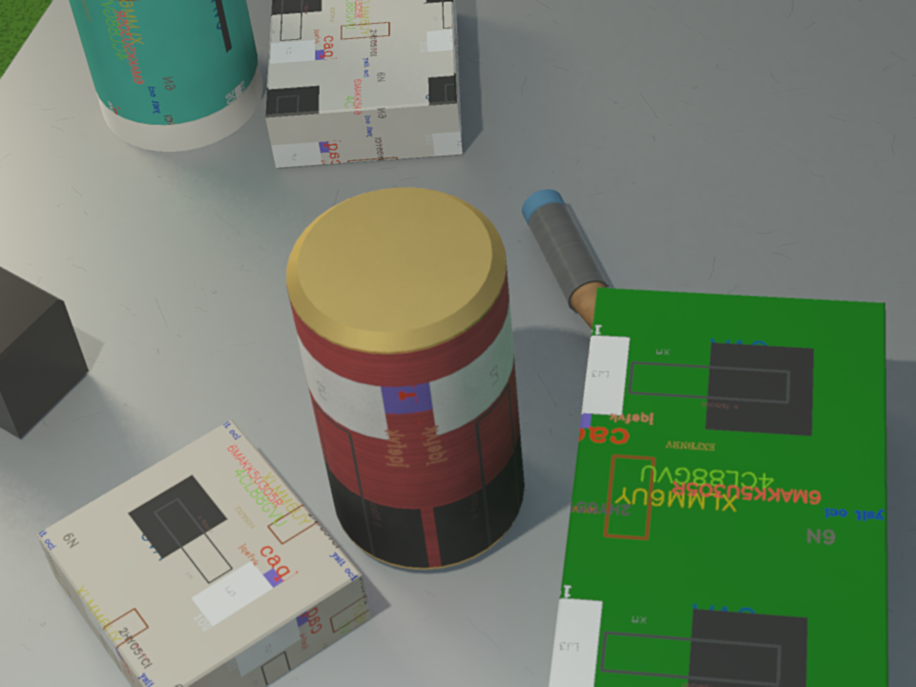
How far does the marker seen at <564, 251> sit from the can seen at <411, 373>? Give it in inches.

6.5 inches

How far does the box seen at <363, 81> sit from the spot at <401, 345>? Give it in inches.

9.2 inches

How far does the spot at <277, 97> sit from the spot at <438, 94>? Give it in inches.

2.5 inches

How far does the spot at <461, 550> sit from the spot at <423, 553>? Give it in inches.

0.5 inches

How far does the spot at <482, 194> sit from the spot at <784, 394>? Give it in inches.

7.4 inches

In this image, which is closer: the box seen at <363, 81> or the spot at <461, 550>?

the spot at <461, 550>

In this photo, does the marker seen at <564, 251> lie less than 10 inches from the point the shot was taken from?

no

Which sits further from the lens, the can seen at <411, 373> or the spot at <482, 194>?

the spot at <482, 194>

